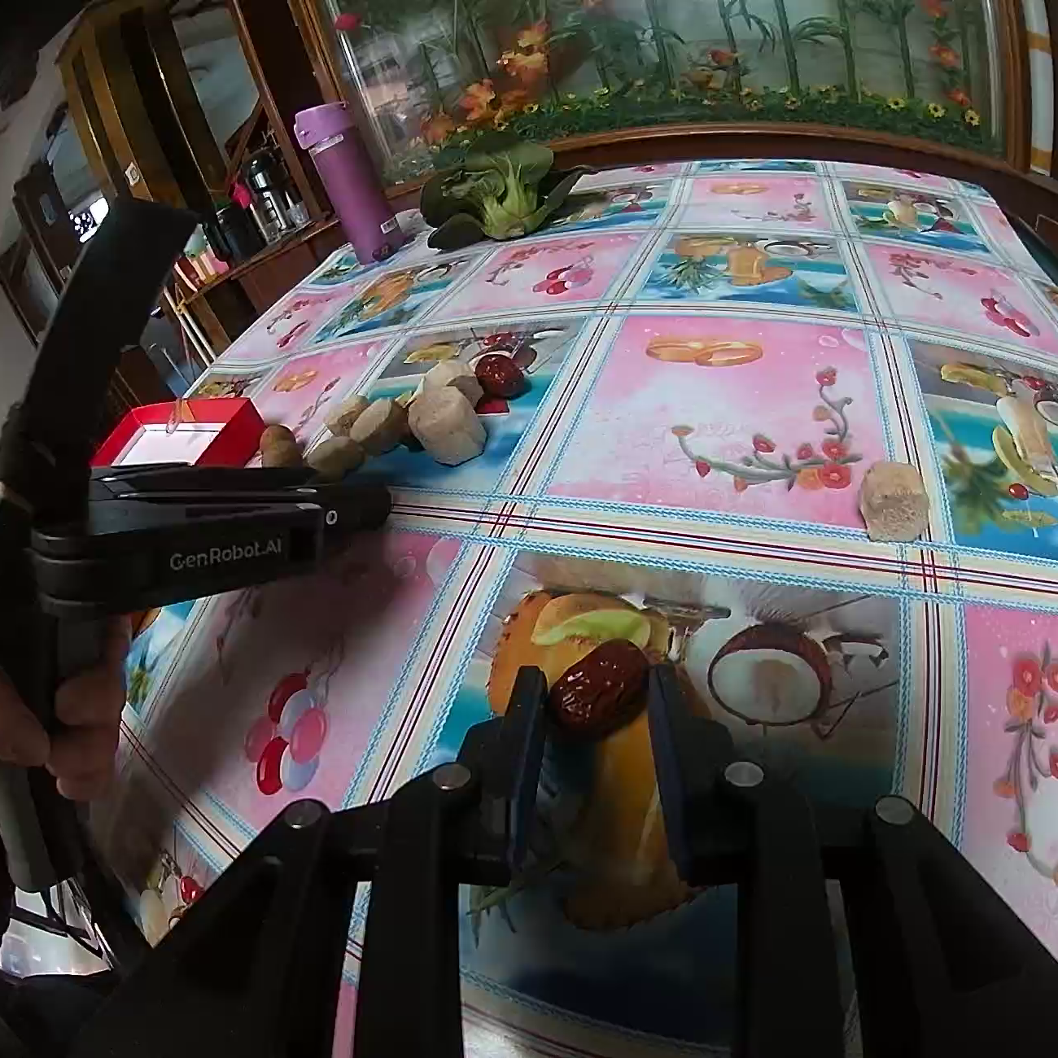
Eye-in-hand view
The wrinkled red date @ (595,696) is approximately 1.1 inches in width.
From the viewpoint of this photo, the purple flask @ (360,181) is 15.7 inches away.
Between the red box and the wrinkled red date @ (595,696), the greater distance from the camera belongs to the red box.
